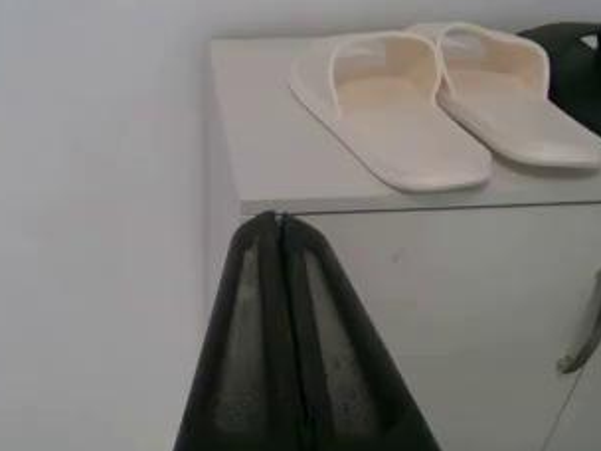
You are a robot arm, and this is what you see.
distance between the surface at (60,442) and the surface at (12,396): 9.2 cm
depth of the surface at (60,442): 71.5 cm
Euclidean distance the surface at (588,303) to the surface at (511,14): 28.2 cm
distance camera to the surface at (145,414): 71.8 cm
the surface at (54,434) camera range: 70.7 cm
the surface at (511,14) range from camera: 57.0 cm
